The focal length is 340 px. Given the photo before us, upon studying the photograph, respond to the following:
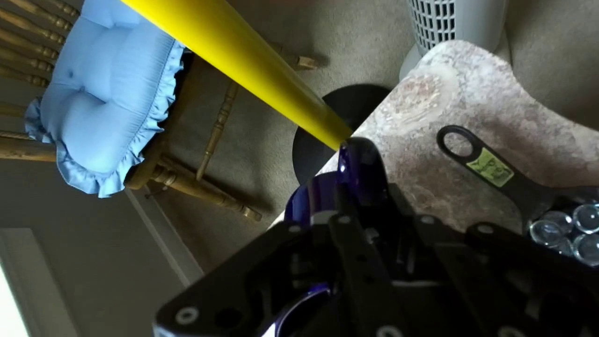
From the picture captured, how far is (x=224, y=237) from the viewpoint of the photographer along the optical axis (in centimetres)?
103.5

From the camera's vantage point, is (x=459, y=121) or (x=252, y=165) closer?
(x=459, y=121)

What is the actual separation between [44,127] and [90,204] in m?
0.290

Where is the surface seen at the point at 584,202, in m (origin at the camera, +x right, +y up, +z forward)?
(0.187, -0.022, 0.228)

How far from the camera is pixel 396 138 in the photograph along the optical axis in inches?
12.00

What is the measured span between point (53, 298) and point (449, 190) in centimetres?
73.4

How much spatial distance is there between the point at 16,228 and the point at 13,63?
1.167 ft

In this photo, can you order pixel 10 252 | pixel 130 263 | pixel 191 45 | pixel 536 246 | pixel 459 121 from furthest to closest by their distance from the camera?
1. pixel 130 263
2. pixel 10 252
3. pixel 191 45
4. pixel 459 121
5. pixel 536 246

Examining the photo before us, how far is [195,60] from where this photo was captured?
0.627m

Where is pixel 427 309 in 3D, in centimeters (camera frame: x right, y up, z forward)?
(3.2, -3.5, 8.7)

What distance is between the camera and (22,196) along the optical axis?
79.3 centimetres

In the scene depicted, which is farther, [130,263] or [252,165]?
[252,165]

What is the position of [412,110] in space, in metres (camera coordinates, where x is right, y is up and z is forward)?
(0.098, 0.053, 0.303)

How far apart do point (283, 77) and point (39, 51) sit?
0.664 meters

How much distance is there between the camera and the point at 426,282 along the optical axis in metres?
0.100

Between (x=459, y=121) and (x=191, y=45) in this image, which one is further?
(x=191, y=45)

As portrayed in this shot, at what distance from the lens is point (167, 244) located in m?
1.042

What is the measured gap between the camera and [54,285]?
2.213 ft

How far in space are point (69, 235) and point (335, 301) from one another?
2.985 ft

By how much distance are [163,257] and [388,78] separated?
0.803 metres

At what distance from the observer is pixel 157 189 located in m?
1.182

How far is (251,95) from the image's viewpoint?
108.0cm

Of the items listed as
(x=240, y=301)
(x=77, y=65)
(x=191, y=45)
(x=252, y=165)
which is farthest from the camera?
(x=252, y=165)
